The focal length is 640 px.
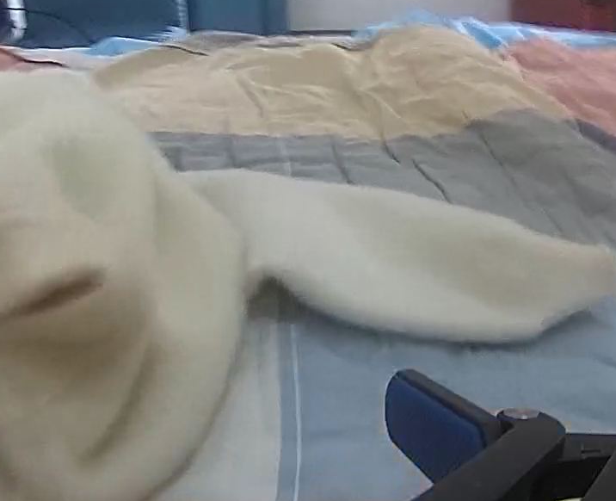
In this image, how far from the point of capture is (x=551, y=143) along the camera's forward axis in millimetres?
447

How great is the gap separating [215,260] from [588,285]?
20.2 centimetres

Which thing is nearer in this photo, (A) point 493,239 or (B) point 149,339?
(B) point 149,339

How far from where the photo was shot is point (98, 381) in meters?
0.261

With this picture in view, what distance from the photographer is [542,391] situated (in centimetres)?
29.4

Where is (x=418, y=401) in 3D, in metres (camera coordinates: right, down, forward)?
(0.022, 0.029, 0.123)

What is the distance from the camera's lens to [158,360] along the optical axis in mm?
274

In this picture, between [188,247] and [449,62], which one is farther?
[449,62]

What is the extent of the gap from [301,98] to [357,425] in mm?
332

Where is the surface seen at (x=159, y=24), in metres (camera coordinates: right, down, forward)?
(-0.290, -0.459, 1.214)

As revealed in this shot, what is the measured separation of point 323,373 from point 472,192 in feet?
0.614

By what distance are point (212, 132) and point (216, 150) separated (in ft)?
0.096

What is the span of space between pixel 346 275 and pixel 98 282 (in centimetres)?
13.8

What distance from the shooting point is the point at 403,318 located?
32.4 cm

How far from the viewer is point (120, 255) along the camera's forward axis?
271 mm

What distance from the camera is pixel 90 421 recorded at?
0.837 ft

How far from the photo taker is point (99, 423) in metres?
0.256

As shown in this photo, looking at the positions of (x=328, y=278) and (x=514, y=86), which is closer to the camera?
(x=328, y=278)

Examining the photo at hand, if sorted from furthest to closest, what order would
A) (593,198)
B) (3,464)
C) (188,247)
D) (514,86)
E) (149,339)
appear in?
(514,86)
(593,198)
(188,247)
(149,339)
(3,464)

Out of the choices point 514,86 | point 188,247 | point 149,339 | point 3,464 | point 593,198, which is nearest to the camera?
point 3,464

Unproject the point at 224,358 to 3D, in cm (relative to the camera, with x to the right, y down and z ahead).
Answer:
(-3.6, 4.8, 27.8)

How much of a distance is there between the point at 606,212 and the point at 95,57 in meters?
0.517

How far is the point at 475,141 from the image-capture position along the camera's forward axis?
0.464 metres
